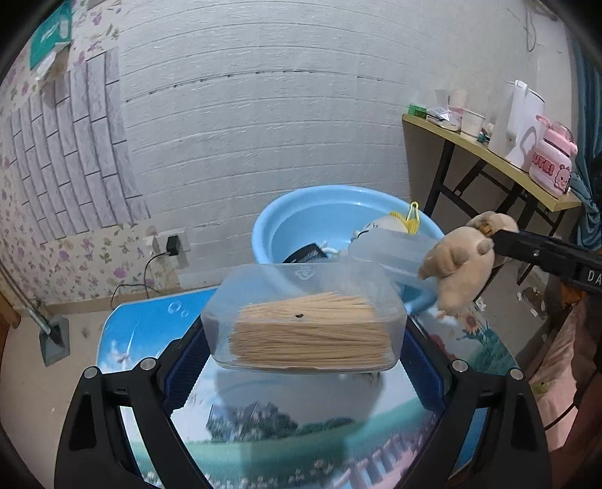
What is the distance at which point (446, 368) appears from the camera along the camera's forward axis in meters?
0.06

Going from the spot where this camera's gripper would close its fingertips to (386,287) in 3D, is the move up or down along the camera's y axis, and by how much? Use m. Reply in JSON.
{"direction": "up", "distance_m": 0.018}

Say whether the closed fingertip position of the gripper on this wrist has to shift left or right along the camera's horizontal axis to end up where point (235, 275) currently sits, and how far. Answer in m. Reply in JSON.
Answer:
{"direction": "left", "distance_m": 0.035}

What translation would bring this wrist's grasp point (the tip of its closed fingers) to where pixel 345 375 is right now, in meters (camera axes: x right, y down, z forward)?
(0.049, 0.103, 0.098)

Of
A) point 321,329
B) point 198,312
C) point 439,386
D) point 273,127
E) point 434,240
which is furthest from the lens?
point 273,127

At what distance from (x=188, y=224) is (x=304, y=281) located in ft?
2.39

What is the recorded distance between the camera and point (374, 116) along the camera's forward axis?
637mm

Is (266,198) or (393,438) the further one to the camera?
(266,198)

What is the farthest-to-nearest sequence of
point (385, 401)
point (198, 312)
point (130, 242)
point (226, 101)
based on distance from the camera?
point (130, 242)
point (226, 101)
point (198, 312)
point (385, 401)

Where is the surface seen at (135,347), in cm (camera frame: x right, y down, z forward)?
(-22.7, 13.0, 23.3)

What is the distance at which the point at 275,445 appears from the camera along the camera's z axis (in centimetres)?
16.7

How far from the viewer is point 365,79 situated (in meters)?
0.54

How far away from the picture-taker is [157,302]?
294mm

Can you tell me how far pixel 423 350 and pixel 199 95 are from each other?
682mm

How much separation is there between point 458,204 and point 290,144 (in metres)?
0.61

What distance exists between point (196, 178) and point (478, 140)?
86.9 cm

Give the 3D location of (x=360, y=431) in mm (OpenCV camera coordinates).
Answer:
(59, 184, 178)

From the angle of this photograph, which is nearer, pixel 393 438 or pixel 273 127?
pixel 393 438

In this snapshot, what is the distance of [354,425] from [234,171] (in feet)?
2.23

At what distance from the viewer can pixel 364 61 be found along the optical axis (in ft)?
1.64

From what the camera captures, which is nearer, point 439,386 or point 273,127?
point 439,386

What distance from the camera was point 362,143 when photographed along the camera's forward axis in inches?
27.47

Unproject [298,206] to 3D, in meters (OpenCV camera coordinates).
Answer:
(-0.007, -0.070, 0.346)

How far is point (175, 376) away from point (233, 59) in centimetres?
66.9

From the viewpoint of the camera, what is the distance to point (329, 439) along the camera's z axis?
0.17 meters

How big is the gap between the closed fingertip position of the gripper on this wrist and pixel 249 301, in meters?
0.04

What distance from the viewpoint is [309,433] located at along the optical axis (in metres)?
0.18
